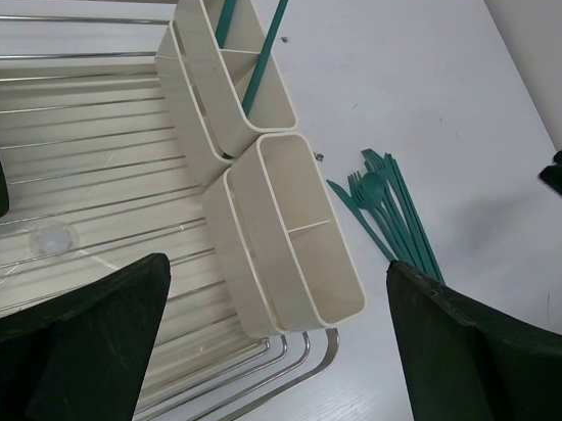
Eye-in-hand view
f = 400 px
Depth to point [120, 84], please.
About 0.403 metres.
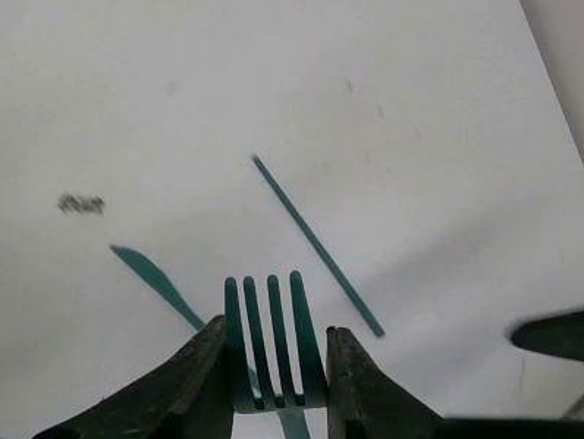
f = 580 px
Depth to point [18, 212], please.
About 0.377 metres.
